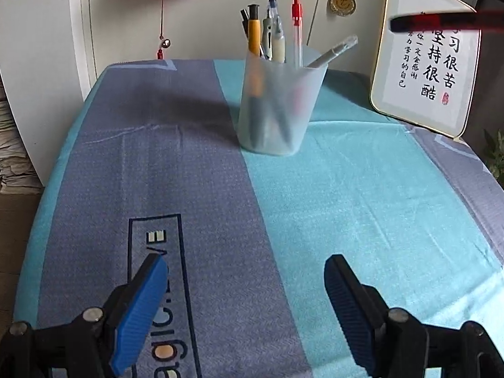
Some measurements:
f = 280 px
Query: If the framed sign were pushed to the left in the image, would it end up nearer the photo's centre?
Result: yes
Query: Which side of centre, right or left, is the only one the framed sign is present in?
Result: right
